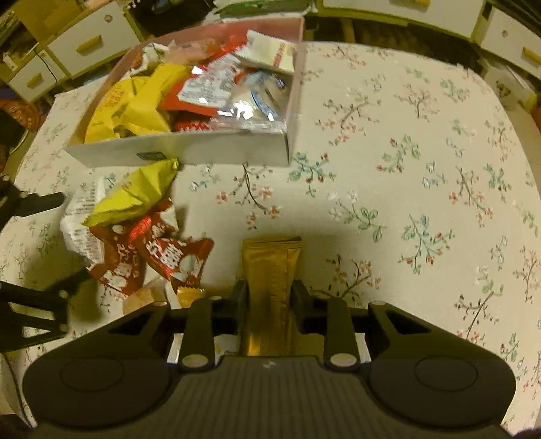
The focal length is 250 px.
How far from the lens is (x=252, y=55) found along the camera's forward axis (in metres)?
0.192

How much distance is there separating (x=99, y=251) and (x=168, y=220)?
71mm

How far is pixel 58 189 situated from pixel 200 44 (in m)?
0.249

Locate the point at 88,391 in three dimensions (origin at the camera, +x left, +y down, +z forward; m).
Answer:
(0.040, 0.036, 0.036)

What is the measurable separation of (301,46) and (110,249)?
0.256 metres

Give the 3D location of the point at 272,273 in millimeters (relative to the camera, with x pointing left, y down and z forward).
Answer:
(-2, 25, 140)

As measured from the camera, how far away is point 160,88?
196 mm

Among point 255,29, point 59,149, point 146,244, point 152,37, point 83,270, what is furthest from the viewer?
point 152,37

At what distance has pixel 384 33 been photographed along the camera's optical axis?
2.022 ft

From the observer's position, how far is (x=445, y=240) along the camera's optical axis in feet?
0.538

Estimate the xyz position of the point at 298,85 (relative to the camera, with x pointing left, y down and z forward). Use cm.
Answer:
(-2.8, -13.6, 21.0)

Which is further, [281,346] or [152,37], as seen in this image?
[152,37]

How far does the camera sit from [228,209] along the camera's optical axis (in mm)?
196

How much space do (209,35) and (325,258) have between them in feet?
1.007

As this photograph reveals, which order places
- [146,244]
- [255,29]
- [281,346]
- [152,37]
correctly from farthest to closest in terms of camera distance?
[152,37], [255,29], [146,244], [281,346]

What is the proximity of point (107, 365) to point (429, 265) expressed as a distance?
19.9 centimetres

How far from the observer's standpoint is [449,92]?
8.23 inches

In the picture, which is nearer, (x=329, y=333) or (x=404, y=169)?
(x=329, y=333)

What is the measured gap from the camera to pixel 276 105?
0.552 feet

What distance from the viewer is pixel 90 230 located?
167mm

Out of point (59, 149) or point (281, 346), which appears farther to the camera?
point (59, 149)

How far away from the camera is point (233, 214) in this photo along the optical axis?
0.194 metres

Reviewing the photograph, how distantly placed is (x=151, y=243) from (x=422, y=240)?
0.203m
